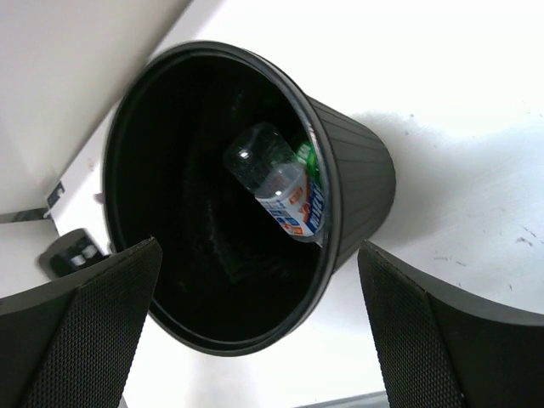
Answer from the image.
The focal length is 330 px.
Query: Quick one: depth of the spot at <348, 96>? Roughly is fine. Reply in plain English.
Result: From where the picture was taken, the spot at <348, 96> is about 45 centimeters away.
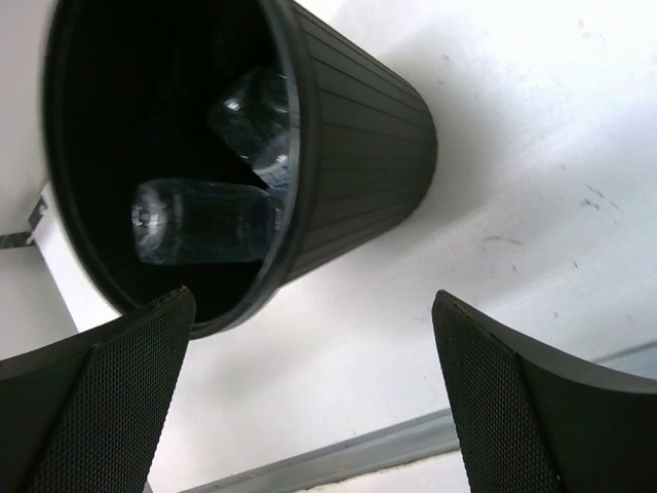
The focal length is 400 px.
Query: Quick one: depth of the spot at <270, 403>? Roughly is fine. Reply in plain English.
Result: From where the picture was taken, the spot at <270, 403> is about 60 centimeters away.
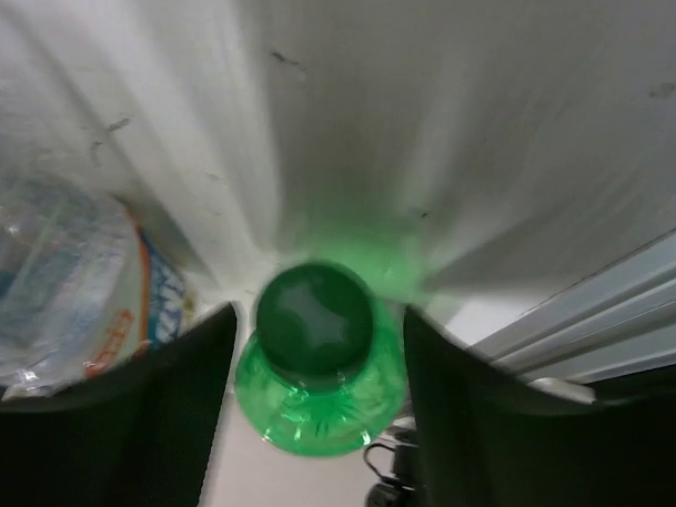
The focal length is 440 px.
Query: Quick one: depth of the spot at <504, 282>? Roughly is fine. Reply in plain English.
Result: From where the picture was taken, the spot at <504, 282> is about 13 centimeters away.
